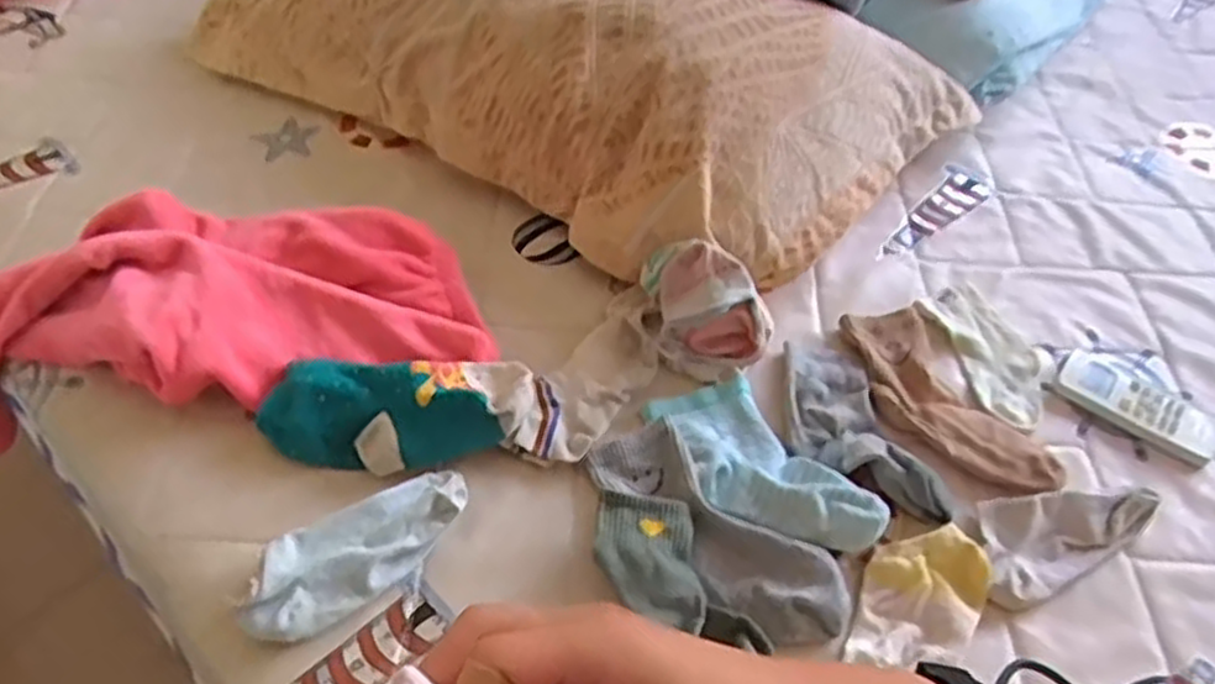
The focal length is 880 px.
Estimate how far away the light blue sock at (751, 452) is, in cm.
66.2
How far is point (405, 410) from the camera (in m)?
0.65
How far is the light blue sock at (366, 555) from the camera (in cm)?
61.1
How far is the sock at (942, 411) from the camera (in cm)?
72.6
